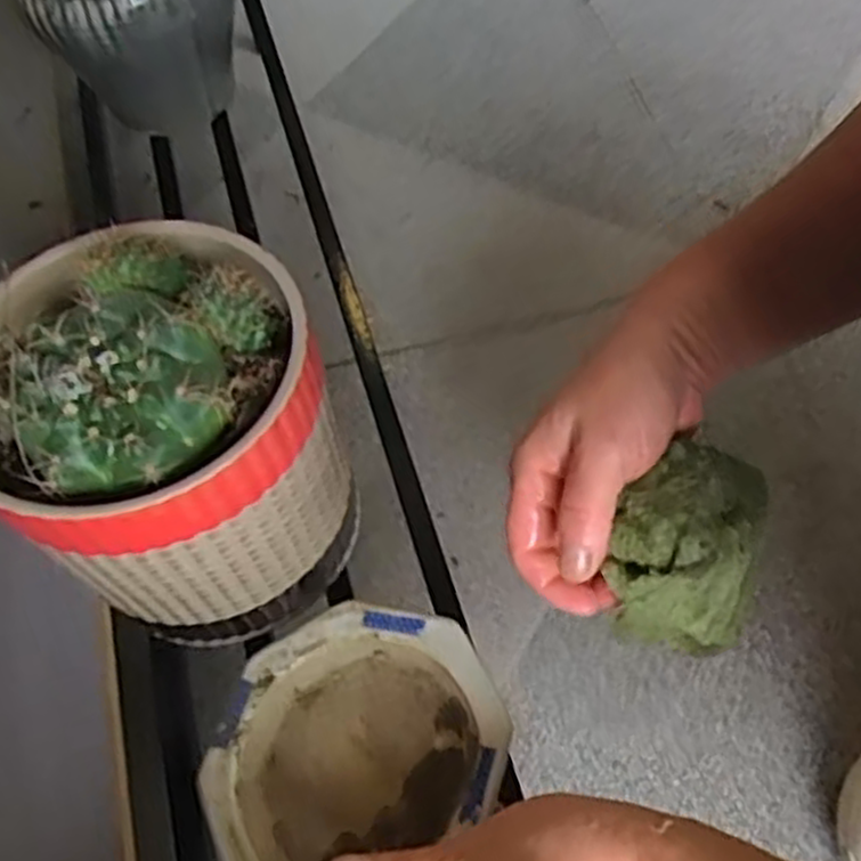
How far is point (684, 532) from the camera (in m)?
0.32
